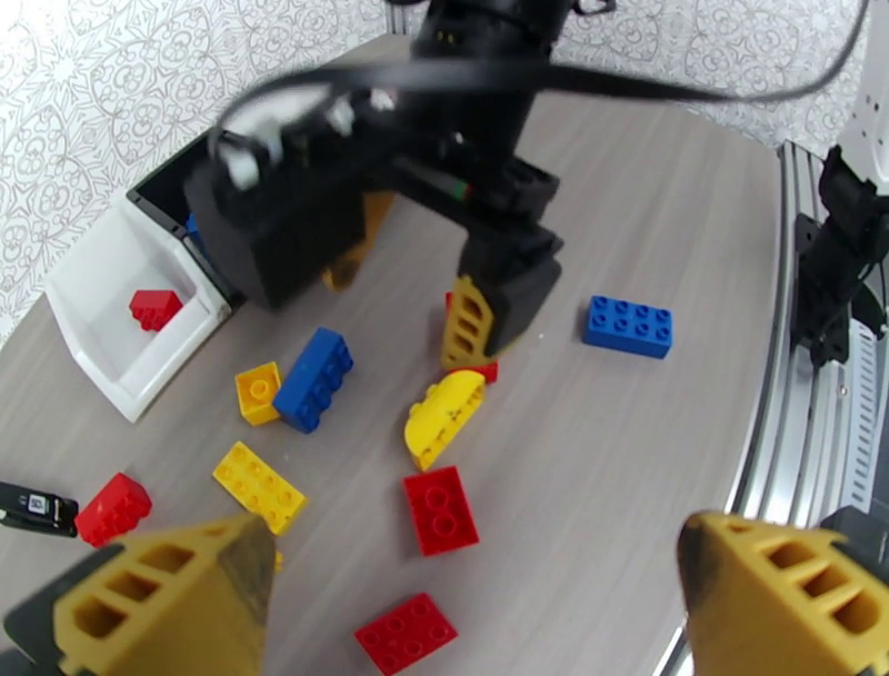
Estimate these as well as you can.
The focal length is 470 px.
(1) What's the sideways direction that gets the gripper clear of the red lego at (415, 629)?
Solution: Right
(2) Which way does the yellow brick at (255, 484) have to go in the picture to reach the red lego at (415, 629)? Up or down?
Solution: Down
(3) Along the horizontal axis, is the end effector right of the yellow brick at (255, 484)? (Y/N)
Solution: Y
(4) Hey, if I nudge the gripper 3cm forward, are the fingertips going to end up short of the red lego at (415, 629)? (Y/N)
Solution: Y
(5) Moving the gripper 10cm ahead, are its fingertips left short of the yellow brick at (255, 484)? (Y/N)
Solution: Y
